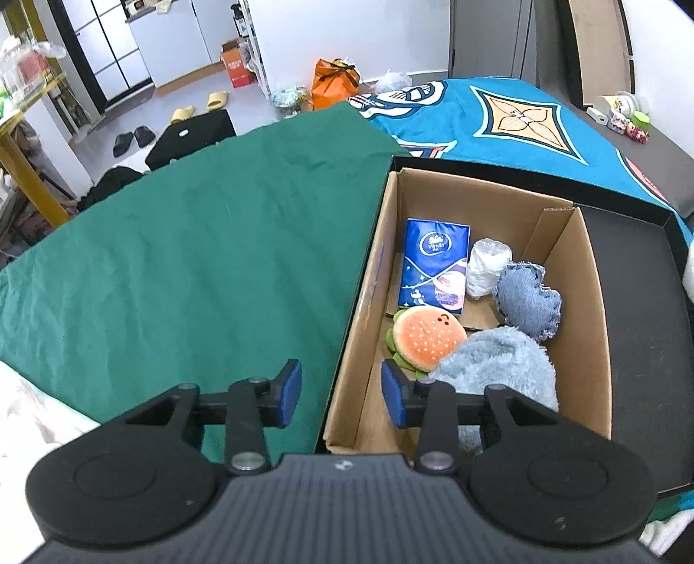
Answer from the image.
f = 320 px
* **depth difference (the orange bag at [336, 83] farther than the burger plush at [427, 336]):** 0.809 m
* **nearer of the light blue fluffy cloth at [499, 365] and the green cloth at [195, 260]:** The light blue fluffy cloth
* **direct distance the white roll at [488, 267]–the light blue fluffy cloth at [499, 365]:** 0.097 m
